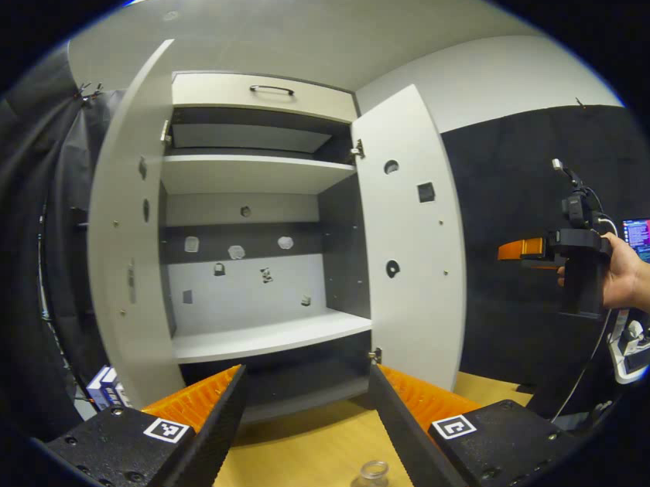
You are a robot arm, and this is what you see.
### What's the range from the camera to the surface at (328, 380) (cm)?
56.9 cm.

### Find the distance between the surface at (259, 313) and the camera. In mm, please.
700 mm.

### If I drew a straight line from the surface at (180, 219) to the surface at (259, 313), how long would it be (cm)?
39.8 cm.

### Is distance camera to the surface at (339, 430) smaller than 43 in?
Yep.

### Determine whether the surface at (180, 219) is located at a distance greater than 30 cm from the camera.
Yep.

